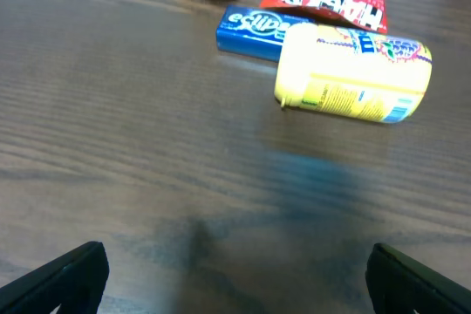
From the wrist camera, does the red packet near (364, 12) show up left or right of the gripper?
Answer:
That's right.
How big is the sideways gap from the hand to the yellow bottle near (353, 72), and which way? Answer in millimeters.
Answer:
From here, 73 millimeters right.
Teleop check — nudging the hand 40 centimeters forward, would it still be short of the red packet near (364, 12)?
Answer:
no
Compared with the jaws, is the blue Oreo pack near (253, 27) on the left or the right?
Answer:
For the blue Oreo pack near (253, 27), it's right.
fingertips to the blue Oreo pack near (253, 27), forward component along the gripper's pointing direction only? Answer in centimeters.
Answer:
Approximately 18.3 centimeters.
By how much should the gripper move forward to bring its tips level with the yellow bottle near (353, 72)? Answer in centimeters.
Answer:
The yellow bottle near (353, 72): 10.8 centimeters.
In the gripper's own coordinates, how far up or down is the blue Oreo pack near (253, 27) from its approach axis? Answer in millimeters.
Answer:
Go 66 millimeters up.
